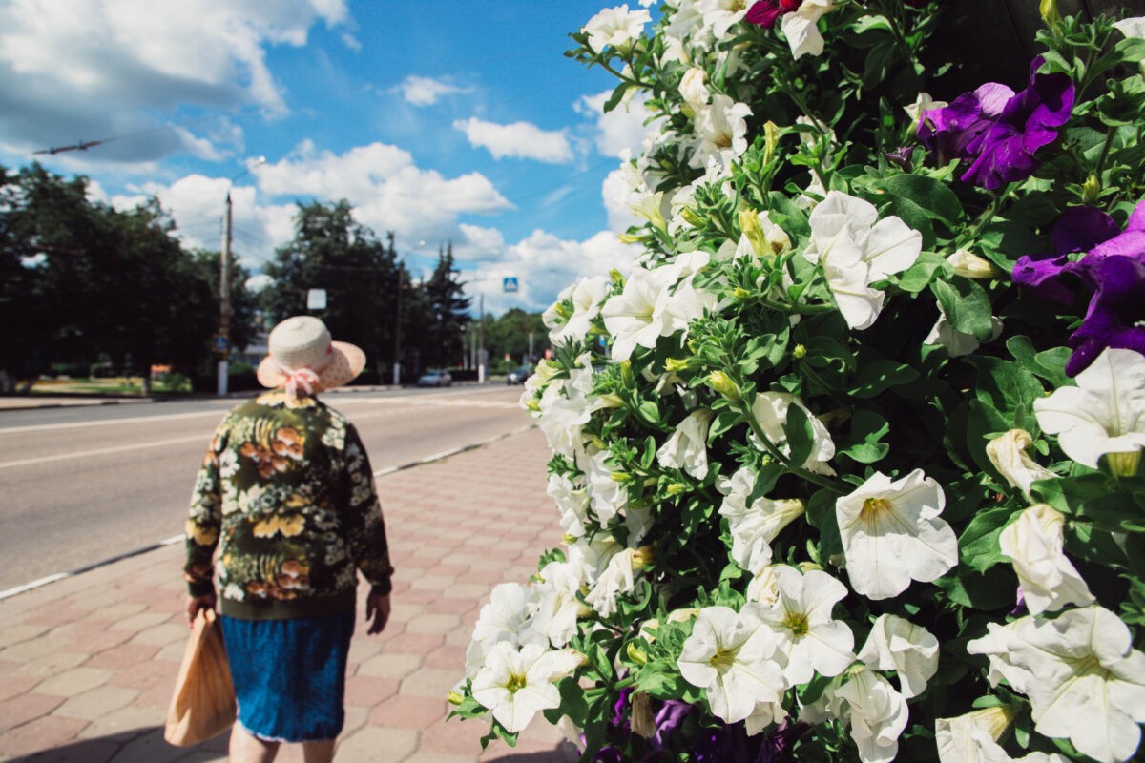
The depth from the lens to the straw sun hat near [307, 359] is 8.5 ft.
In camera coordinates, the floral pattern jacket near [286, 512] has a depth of 7.9 ft.
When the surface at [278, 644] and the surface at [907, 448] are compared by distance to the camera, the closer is the surface at [907, 448].
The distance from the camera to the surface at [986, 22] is 4.3 ft.
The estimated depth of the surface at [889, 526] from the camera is 3.5 ft.
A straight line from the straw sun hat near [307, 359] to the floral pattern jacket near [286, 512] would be 1.6 ft long.
